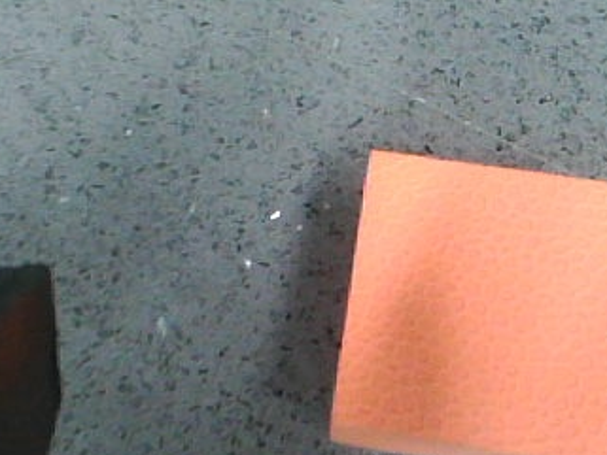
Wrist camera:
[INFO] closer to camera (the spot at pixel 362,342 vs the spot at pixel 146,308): The spot at pixel 362,342.
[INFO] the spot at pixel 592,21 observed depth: 29 centimetres.
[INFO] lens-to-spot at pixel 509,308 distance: 20 centimetres.
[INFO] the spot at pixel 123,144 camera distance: 28 centimetres.
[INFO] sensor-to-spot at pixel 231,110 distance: 28 centimetres.
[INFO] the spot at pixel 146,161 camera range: 27 centimetres.
